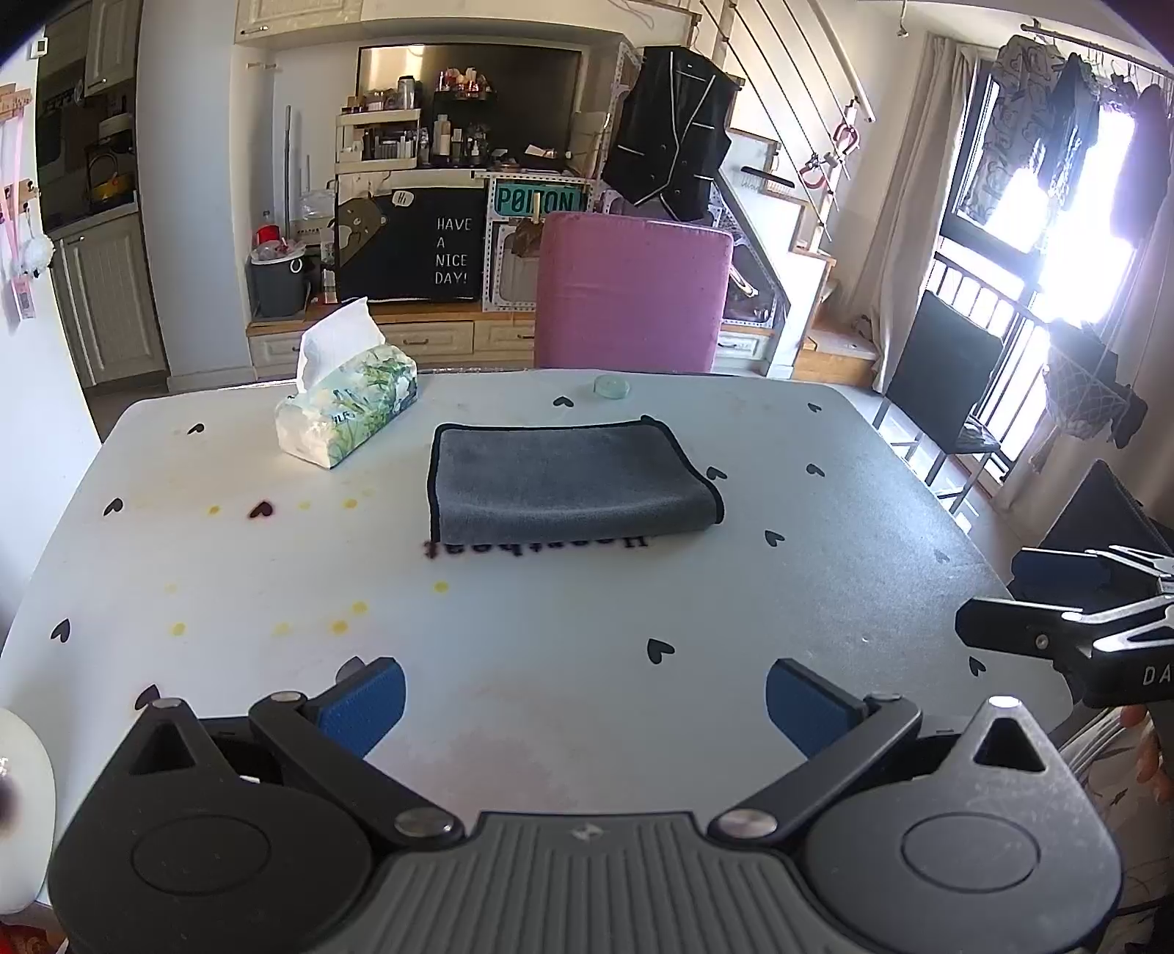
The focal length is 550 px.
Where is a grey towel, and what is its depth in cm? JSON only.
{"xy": [605, 481], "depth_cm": 57.7}
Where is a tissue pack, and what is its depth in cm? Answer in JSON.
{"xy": [323, 422], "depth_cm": 51.8}
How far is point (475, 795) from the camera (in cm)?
33.9
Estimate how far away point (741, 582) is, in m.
0.518
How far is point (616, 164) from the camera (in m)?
1.686
